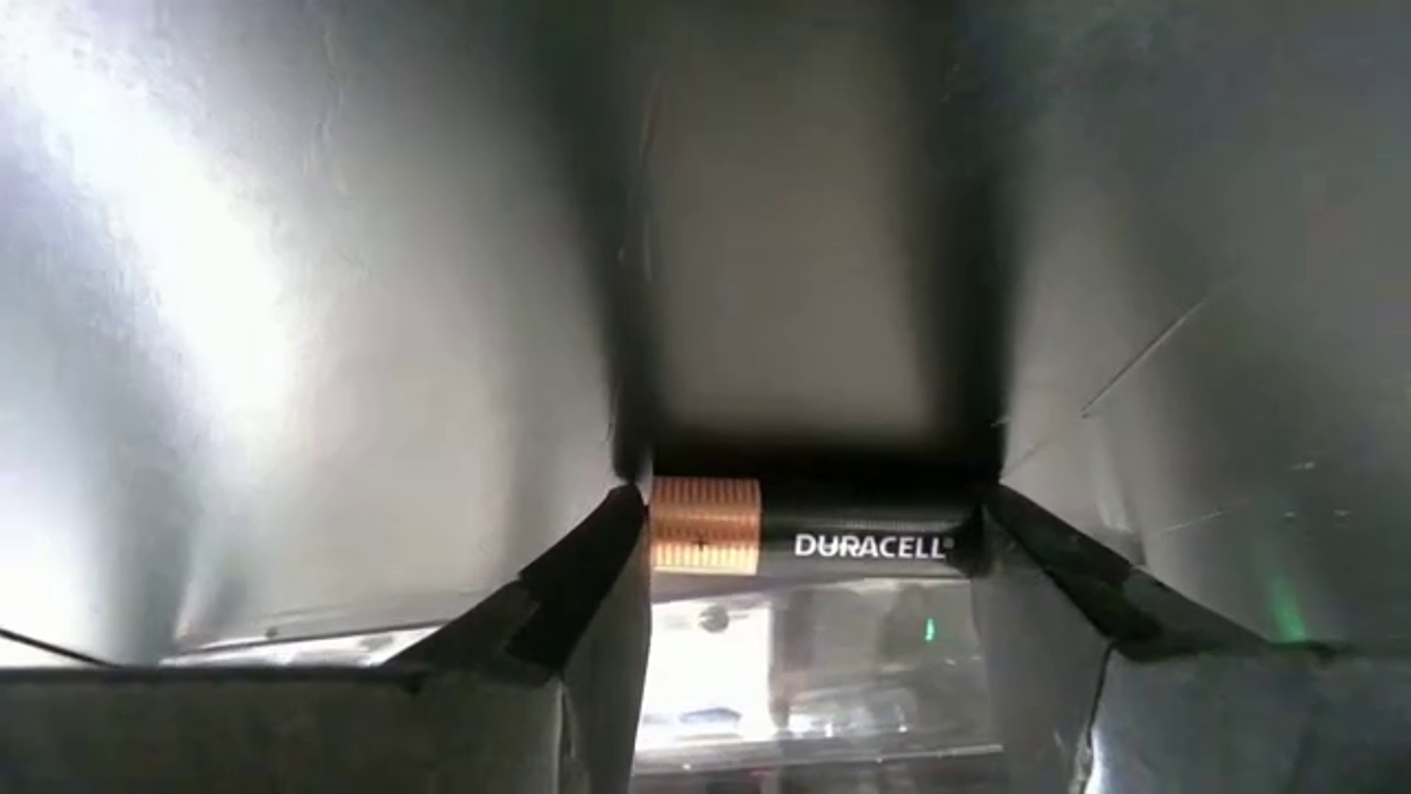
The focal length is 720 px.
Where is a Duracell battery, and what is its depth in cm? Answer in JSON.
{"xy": [741, 528], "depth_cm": 9.6}
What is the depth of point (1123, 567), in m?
0.075
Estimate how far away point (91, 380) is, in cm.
8.6
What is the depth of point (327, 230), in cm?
7.0
